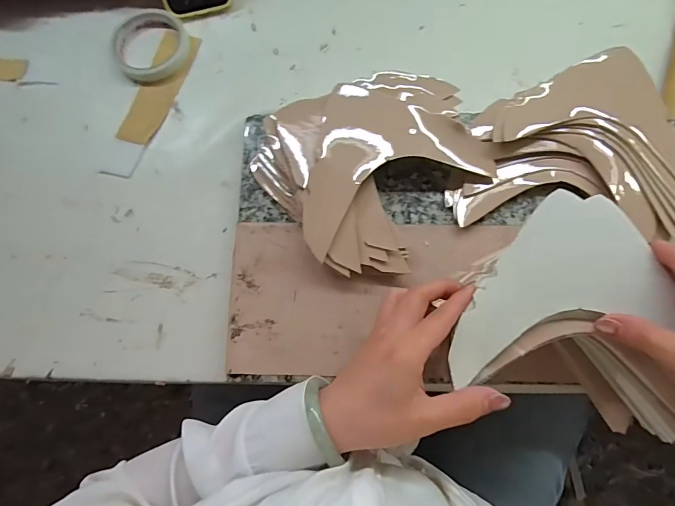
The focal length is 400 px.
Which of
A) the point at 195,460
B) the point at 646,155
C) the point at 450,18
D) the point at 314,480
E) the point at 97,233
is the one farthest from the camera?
the point at 450,18

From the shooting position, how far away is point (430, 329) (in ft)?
0.94

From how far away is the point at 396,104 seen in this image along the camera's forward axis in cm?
39.8

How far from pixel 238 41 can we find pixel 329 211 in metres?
0.27

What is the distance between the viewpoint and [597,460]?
0.99 metres

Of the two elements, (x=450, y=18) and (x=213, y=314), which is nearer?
(x=213, y=314)

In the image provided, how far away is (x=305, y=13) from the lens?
489 millimetres

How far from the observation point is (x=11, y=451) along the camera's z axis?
1.13m

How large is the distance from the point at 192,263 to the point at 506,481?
0.44 metres

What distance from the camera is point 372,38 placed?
483 mm

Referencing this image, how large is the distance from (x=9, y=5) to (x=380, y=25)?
0.43m

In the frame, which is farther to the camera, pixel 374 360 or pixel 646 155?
pixel 646 155

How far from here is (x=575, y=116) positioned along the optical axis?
15.02 inches

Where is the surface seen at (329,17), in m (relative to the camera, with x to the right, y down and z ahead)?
(-0.009, -0.289, 0.488)

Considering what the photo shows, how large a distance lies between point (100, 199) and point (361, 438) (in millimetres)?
369

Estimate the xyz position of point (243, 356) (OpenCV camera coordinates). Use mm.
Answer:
(-88, 96, 371)

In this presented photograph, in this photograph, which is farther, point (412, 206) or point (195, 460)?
point (412, 206)

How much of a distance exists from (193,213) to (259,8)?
0.902ft

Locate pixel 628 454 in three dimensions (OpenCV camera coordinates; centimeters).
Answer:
(75.9, 52.7, 101.6)

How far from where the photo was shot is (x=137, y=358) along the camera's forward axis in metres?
0.40

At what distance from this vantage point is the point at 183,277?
41.7 centimetres

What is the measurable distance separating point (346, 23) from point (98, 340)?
0.46m

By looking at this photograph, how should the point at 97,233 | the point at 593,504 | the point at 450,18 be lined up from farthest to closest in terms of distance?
the point at 593,504, the point at 450,18, the point at 97,233
